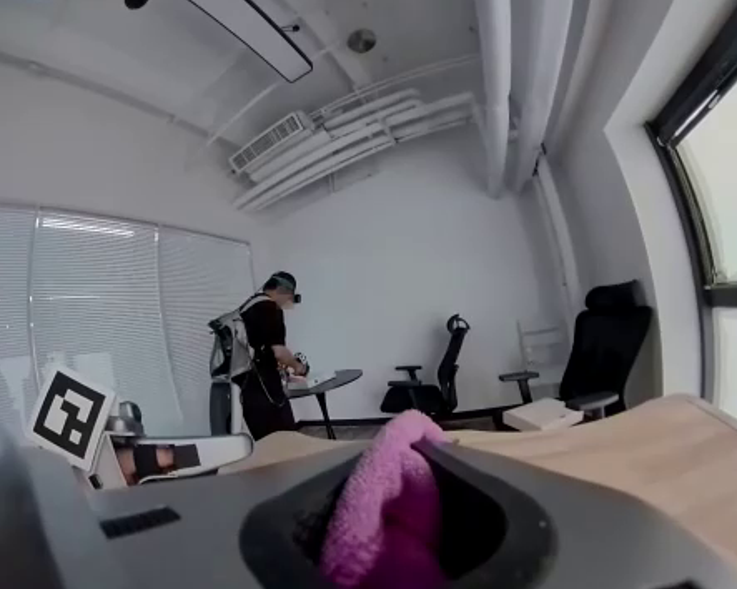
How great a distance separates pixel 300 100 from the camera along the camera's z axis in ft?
7.170

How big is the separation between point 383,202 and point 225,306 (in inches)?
76.43

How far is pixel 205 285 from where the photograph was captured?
2.368 metres

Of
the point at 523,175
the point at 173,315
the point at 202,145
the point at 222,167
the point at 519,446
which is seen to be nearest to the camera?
the point at 519,446

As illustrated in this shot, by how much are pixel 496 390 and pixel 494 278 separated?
97.7 centimetres

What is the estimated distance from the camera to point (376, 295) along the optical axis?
2.435 meters

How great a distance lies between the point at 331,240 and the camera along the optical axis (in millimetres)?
2708

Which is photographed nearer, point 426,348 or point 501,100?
point 501,100

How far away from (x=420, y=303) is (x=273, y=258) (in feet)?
6.185

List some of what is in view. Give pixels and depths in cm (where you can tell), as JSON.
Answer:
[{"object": "small round table", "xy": [345, 380], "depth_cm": 181.0}, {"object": "cloth", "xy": [385, 531]}]

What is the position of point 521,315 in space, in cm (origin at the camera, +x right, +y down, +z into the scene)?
(126.4, 15.7, 183.8)

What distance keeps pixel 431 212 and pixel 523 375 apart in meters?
1.658

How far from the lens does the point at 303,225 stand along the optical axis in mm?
2895

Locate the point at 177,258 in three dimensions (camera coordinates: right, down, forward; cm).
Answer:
(-180.6, -36.1, 214.2)

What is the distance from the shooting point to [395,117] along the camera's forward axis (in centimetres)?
192.4

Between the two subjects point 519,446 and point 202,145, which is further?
point 202,145

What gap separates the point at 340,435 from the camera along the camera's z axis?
7.549 ft

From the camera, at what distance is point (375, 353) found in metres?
2.394
